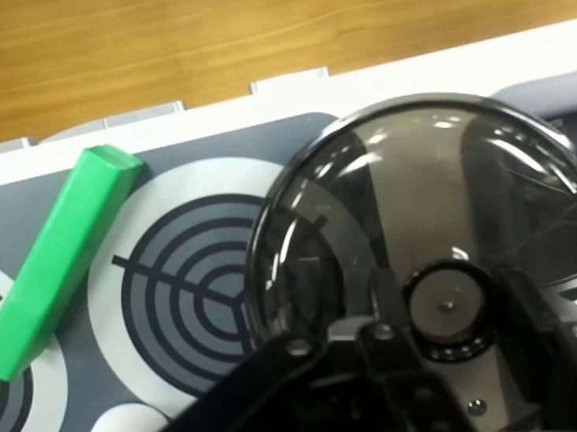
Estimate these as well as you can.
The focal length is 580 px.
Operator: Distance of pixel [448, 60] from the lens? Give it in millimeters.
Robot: Its depth is about 219 mm.
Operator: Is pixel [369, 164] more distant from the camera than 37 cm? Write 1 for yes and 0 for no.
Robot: 0
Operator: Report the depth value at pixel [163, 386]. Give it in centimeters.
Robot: The depth is 24.6 cm.
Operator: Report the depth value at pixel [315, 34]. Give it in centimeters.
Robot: 73.0 cm from the camera.
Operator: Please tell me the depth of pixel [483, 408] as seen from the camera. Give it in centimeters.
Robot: It's about 17.9 cm away.
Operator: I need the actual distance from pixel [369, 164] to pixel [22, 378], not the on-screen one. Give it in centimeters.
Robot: It's about 17.5 cm.
